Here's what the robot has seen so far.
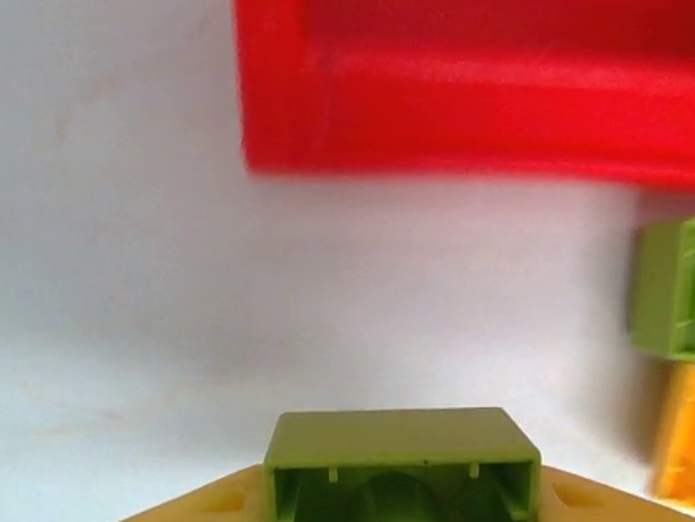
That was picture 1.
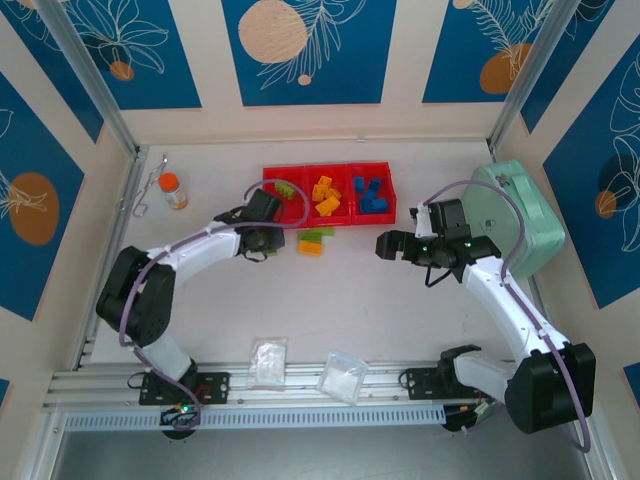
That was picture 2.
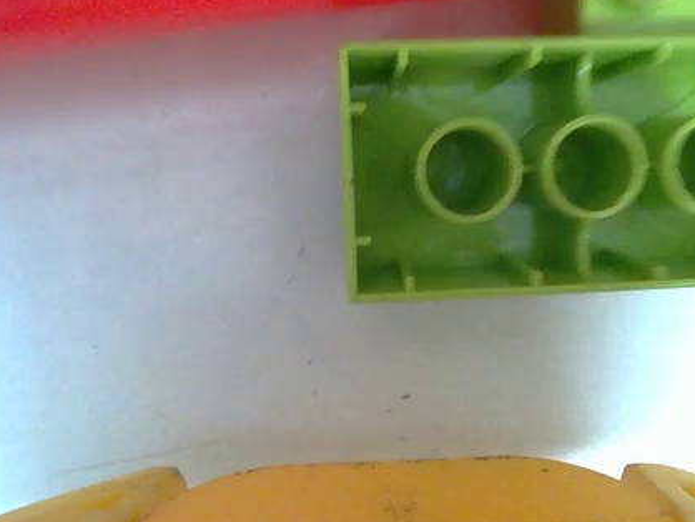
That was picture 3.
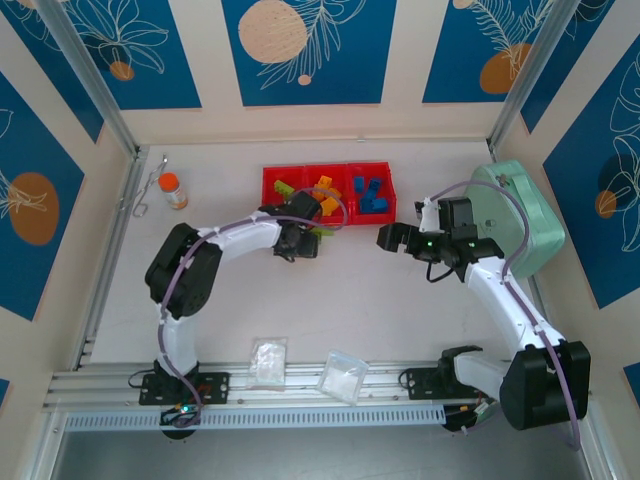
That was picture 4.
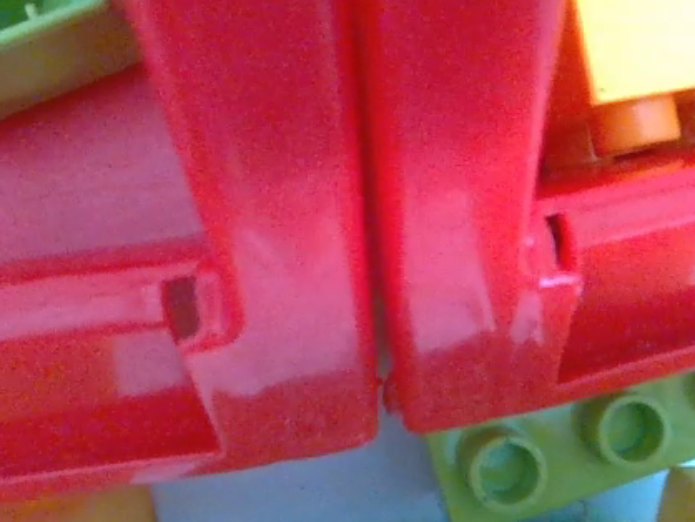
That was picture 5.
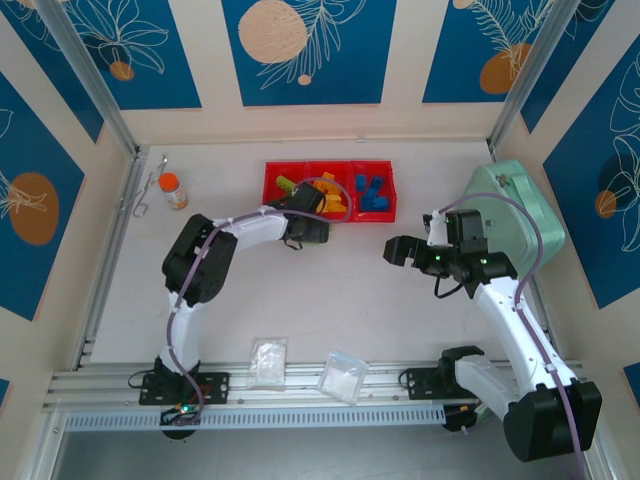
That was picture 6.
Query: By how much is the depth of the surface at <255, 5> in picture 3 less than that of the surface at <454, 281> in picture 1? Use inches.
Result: 3 inches
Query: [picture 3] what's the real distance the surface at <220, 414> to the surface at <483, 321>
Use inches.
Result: 2 inches
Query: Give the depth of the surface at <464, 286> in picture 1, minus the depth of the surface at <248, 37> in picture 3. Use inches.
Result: 2 inches
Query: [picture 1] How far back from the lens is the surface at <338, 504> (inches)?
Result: 3 inches
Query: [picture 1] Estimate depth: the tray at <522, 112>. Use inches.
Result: 5 inches
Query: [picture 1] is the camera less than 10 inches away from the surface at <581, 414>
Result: yes
